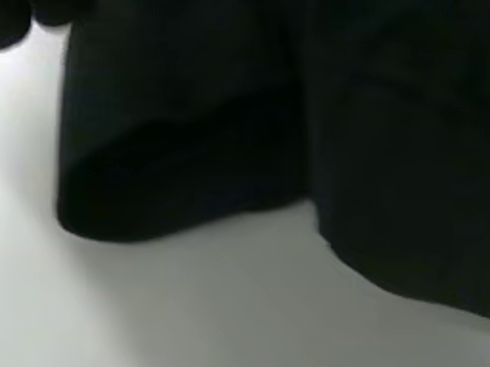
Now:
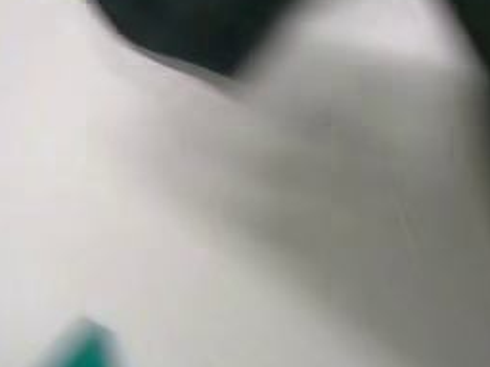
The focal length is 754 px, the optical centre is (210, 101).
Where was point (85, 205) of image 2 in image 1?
out of view
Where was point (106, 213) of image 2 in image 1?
[21, 168]
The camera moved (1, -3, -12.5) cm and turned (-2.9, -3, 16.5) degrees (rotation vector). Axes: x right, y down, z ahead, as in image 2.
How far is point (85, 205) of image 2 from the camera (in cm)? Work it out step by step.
In image 1: out of view, so can't triangulate
Depth ≈ 36.9 cm
